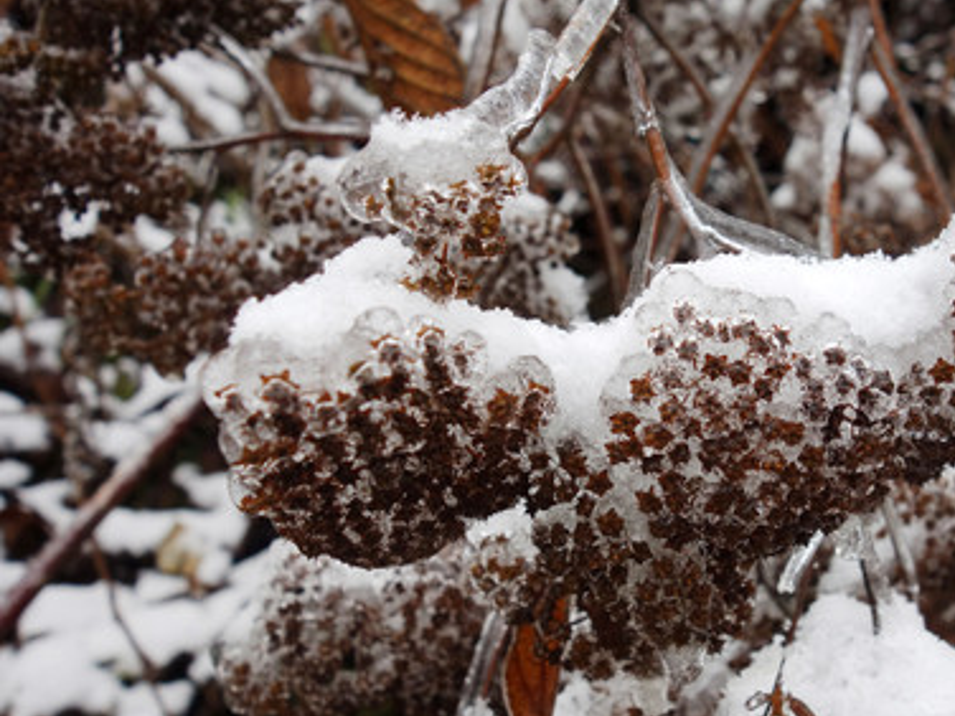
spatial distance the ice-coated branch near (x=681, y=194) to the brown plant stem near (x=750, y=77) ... 3in
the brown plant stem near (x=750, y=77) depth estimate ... 12in
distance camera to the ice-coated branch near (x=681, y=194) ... 9in
